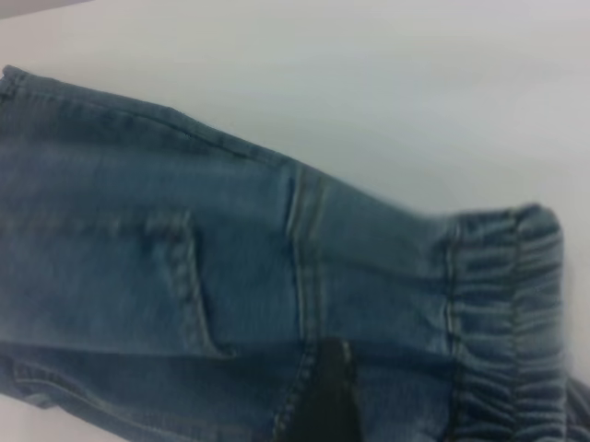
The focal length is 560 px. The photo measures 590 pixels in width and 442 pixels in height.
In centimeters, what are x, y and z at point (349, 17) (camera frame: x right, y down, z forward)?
(3.9, -13.6, 36.7)

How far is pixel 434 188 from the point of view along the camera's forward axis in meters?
0.303

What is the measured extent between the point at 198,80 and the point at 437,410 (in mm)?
269

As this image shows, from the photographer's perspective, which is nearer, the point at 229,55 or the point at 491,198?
the point at 491,198

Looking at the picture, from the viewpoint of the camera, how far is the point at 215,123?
381mm

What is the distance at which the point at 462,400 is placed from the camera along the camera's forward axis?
0.263m

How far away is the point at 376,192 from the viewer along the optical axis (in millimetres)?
316

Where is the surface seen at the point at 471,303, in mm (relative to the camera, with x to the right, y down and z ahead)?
(88, 37, 273)

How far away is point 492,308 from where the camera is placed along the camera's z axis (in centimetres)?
26.9

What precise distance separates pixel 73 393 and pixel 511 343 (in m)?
0.250

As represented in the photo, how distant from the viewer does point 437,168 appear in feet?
1.007

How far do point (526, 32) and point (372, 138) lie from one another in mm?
101

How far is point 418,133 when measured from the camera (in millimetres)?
319

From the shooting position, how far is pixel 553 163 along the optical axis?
0.284 metres

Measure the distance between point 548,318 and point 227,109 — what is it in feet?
0.773

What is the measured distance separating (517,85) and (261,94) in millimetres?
158

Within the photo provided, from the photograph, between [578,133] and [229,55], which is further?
[229,55]

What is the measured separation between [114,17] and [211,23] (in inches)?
3.96

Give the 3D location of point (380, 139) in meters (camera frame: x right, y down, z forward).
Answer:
(0.053, -0.051, 0.327)

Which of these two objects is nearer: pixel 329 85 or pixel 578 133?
pixel 578 133

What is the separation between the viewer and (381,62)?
345 mm
